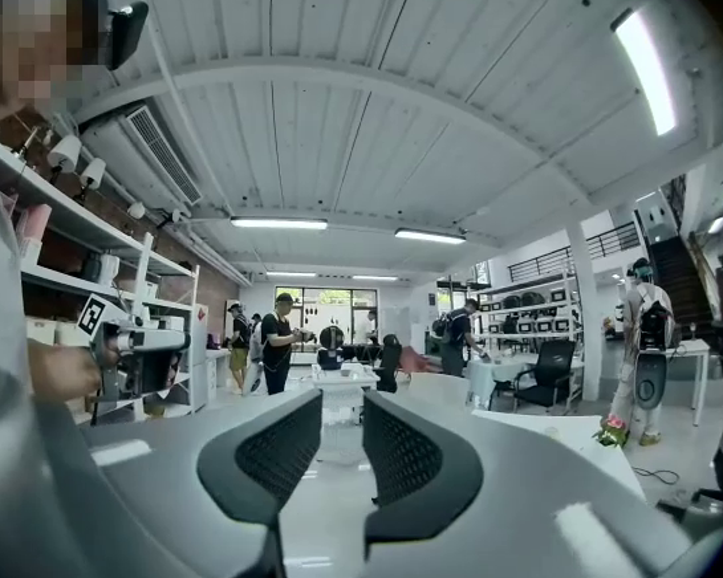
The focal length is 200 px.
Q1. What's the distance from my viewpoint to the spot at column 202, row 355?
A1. 230.3 centimetres

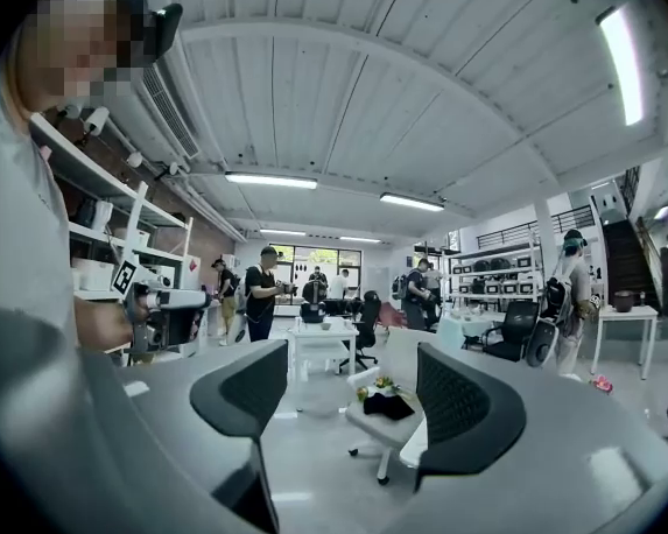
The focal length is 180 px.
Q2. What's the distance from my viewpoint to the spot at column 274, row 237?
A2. 509.0 centimetres

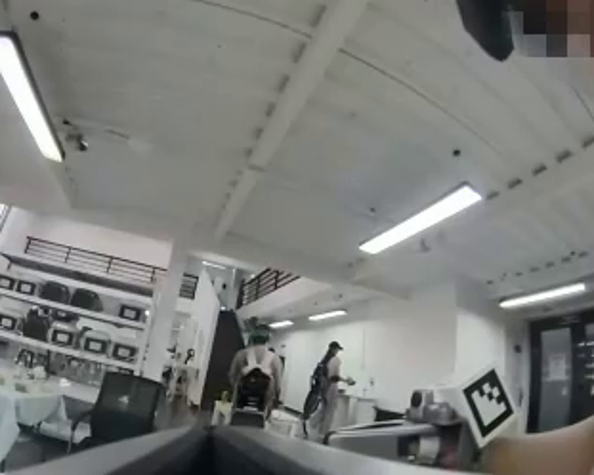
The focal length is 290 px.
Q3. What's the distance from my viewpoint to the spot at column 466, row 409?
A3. 24.1 centimetres

